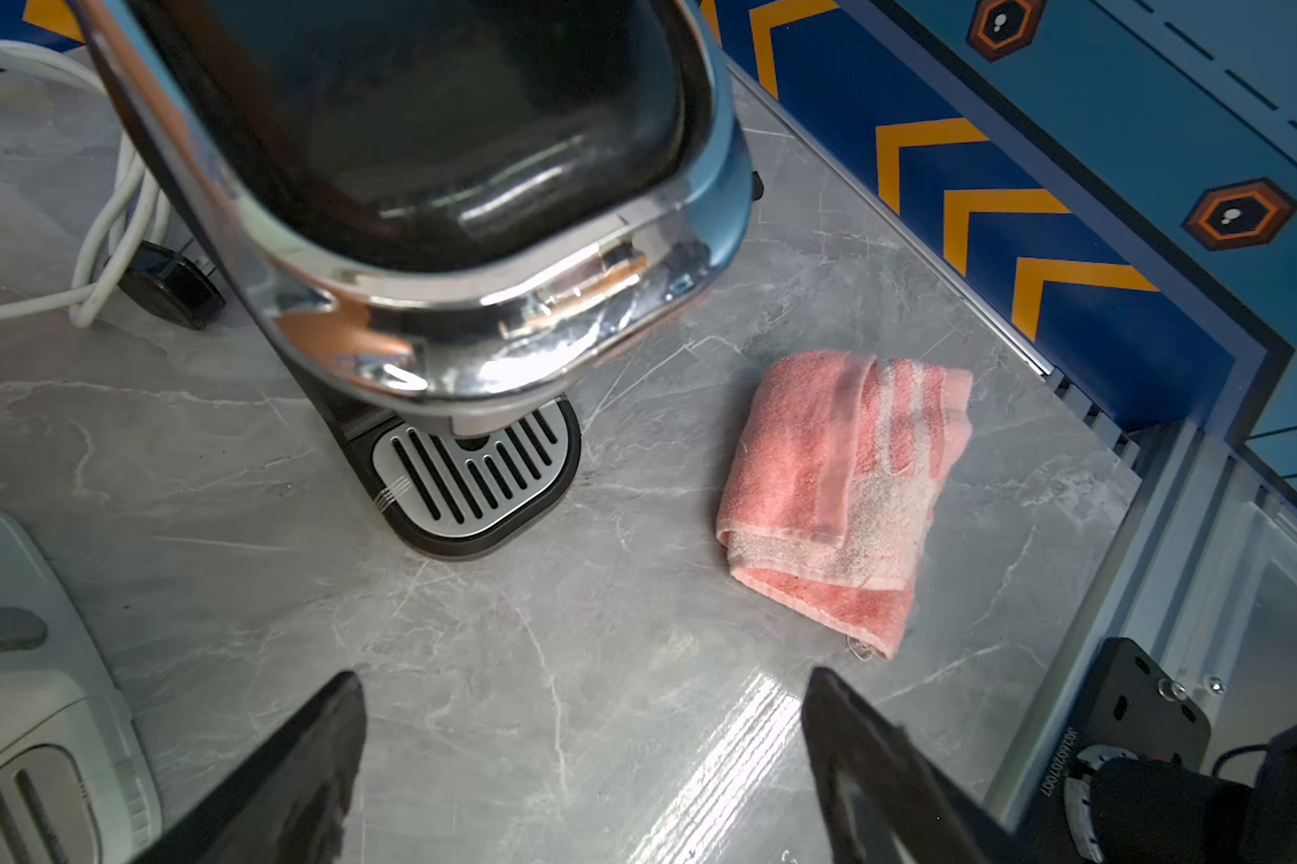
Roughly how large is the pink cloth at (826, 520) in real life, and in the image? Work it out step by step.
Physical size ≈ 14.5 cm
Opposite edges: (796, 610), (881, 359)
Apparent size = √((881 − 796)² + (610 − 359)²) = 265 px
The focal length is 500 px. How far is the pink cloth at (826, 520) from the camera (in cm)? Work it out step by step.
Distance from the camera = focal length × physical size / apparent size = 500 × 14.5 / 265 = 27.4 cm
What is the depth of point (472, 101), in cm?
7.5
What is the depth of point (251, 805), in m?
0.064
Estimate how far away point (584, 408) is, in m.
0.315
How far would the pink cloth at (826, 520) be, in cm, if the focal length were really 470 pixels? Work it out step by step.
Distance from the camera = focal length × physical size / apparent size = 470 × 14.5 / 265 = 25.7 cm
